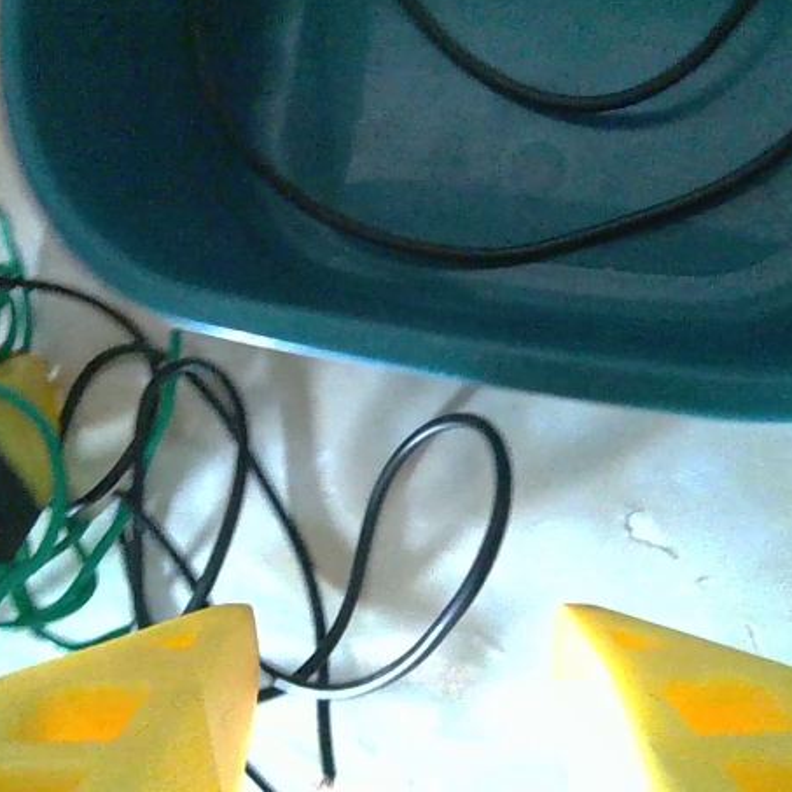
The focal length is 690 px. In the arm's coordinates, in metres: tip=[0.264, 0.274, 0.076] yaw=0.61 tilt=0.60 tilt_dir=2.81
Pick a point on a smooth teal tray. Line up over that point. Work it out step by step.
Smooth teal tray: at (576, 364)
Going straight down, the gripper lands at: (502, 553)
Error right in the picture ~ 0.024 m
Error up in the picture ~ 0.037 m
Picture right, in the arm's axes = (cos(yaw), sin(yaw)) = (cos(0.61), sin(0.61)) = (0.820, 0.573)
Picture up, in the arm's axes = (-sin(yaw), cos(yaw)) = (-0.573, 0.820)
Move = error right * picture right + error up * picture up = 0.024 * (0.820, 0.573) + 0.037 * (-0.573, 0.820) = (-0.002, 0.044) m
Target = tip + move = (0.264, 0.274) + (-0.002, 0.044) = (0.262, 0.318) m
Length of the move = sqrt((-0.002)**2 + 0.044**2) = 0.044 m
Already lined up (within 0.02 m)? 0.044 >= 0.02, so no
